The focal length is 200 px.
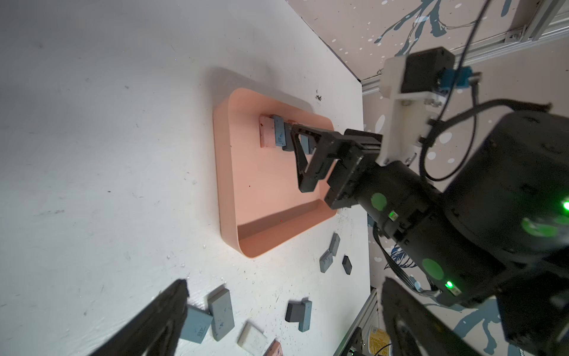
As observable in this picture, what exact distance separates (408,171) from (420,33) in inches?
21.89

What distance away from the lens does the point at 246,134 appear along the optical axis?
0.283 metres

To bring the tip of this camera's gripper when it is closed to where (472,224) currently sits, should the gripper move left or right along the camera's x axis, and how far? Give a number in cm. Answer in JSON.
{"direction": "right", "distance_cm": 11.1}

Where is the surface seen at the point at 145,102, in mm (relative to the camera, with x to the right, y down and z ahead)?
(-130, -64, 189)

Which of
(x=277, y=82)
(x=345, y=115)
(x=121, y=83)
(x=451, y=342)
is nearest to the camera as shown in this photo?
(x=451, y=342)

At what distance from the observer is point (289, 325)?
0.344 meters

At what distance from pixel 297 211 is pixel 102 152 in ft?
0.939

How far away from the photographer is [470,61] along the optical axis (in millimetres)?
590

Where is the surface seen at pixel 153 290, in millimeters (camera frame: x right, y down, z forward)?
(-122, 102, 187)

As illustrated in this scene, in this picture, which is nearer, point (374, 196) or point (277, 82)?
point (374, 196)

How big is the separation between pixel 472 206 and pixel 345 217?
455 millimetres

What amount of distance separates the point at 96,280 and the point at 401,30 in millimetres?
728

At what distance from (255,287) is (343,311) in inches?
13.91

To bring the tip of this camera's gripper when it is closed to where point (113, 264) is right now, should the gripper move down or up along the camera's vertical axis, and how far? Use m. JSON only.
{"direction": "down", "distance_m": 0.020}

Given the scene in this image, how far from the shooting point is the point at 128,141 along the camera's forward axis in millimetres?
178

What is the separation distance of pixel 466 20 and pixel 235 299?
2.502ft

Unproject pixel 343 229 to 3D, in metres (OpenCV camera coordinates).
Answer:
(0.163, 0.140, 0.543)

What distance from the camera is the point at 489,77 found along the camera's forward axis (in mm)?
565

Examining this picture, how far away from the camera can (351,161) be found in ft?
0.585

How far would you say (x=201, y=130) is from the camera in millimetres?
232

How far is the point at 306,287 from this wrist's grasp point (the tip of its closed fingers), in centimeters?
33.8

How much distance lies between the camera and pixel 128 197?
17.5 cm

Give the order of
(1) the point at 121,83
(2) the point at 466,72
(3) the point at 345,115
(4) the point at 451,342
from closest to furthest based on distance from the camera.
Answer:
(4) the point at 451,342
(2) the point at 466,72
(1) the point at 121,83
(3) the point at 345,115

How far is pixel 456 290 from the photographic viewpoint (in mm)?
139

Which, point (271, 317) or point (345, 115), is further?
point (345, 115)

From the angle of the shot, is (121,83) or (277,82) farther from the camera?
(277,82)

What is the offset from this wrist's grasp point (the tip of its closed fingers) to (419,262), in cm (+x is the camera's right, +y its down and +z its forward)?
(10.7, 1.5, 6.2)
